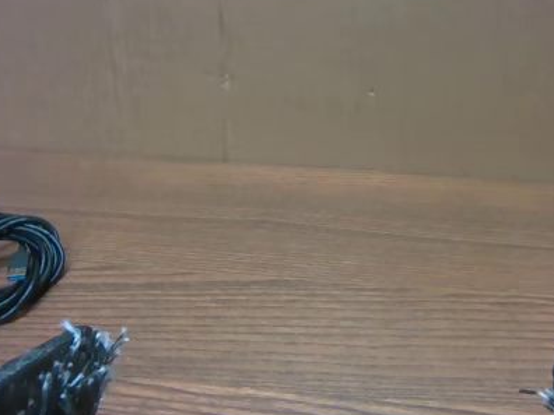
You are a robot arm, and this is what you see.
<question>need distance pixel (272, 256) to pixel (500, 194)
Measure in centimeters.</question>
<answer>31 cm</answer>
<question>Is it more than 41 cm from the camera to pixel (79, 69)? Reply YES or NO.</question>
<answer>YES</answer>
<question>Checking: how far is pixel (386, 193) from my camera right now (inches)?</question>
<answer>22 in</answer>
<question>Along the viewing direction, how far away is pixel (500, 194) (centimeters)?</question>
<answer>55 cm</answer>
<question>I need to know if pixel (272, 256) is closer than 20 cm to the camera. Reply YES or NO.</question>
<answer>NO</answer>
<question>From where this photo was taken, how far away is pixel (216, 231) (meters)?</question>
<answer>0.49 m</answer>
